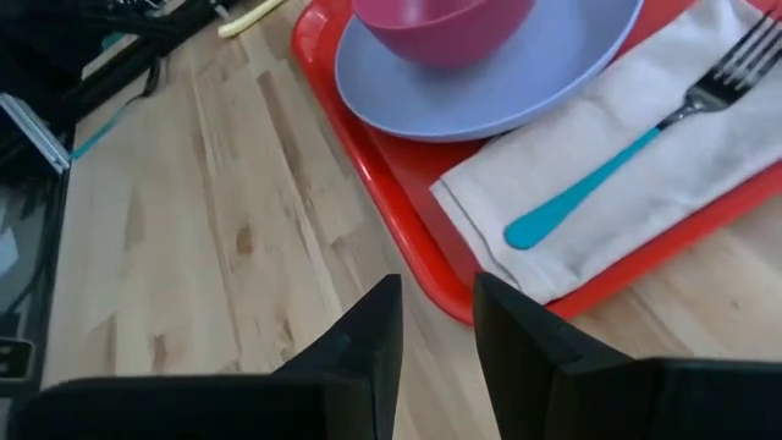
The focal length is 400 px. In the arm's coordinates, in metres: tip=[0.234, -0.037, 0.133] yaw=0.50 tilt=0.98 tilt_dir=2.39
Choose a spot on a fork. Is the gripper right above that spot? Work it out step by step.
Fork: pixel (587, 190)
Spot straight below the gripper: (524, 375)
Offset right in the image ≈ 0.055 m
Offset up in the image ≈ 0.105 m
Image right, in the arm's axes = (cos(yaw), sin(yaw)) = (cos(0.50), sin(0.50)) = (0.878, 0.479)
Image up, in the arm's axes = (-sin(yaw), cos(yaw)) = (-0.479, 0.878)
Move = offset right × image right + offset up × image up = 0.055 × (0.878, 0.479) + 0.105 × (-0.479, 0.878) = (-0.002, 0.119) m
Target = tip + move = (0.234, -0.037) + (-0.002, 0.119) = (0.232, 0.082) m
Length of the move = √((-0.002)² + 0.119²) = 0.119 m
Lined up (within 0.02 m)? 0.119 ≥ 0.02, so no
